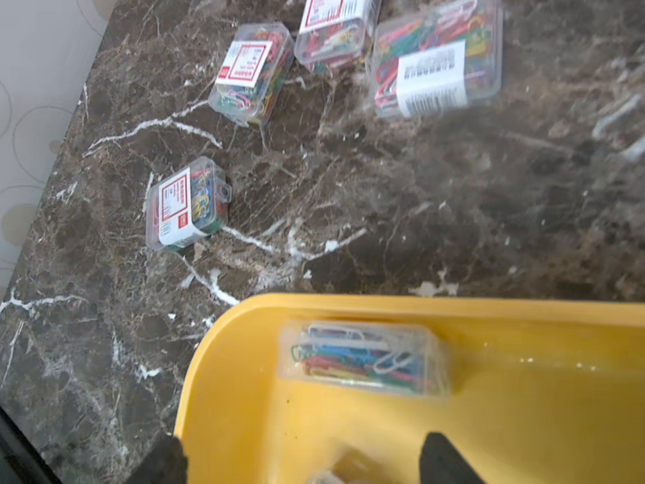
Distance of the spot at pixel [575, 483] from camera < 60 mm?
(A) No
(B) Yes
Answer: A
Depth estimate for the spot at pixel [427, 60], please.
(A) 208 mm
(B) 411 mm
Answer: A
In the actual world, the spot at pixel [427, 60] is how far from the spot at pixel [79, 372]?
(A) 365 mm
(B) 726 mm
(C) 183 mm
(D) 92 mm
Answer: A
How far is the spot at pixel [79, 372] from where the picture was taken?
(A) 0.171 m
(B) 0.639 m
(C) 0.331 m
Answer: C
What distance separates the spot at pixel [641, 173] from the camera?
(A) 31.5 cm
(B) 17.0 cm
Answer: B
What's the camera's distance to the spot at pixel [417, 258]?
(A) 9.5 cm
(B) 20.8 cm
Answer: B
